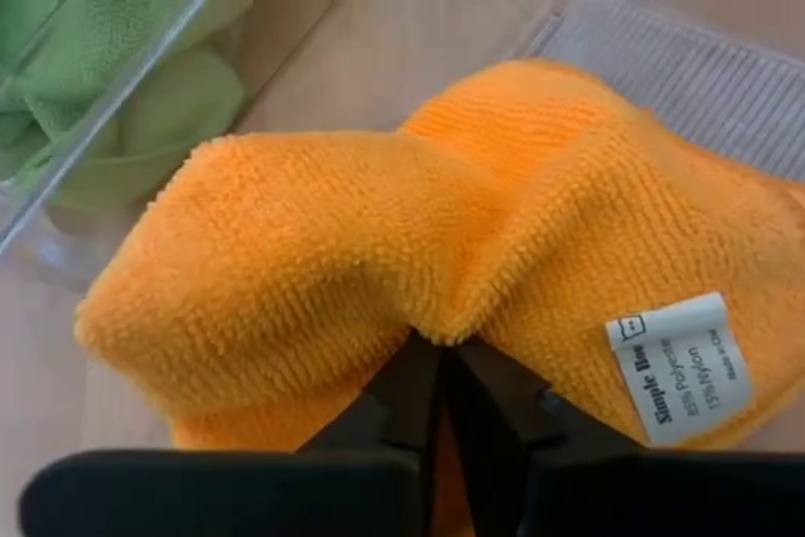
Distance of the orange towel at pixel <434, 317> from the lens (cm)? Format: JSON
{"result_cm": 9}
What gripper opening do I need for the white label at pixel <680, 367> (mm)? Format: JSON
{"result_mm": 23}
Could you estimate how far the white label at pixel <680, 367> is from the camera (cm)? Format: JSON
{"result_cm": 9}
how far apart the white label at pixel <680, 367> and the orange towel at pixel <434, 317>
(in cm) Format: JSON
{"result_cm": 5}
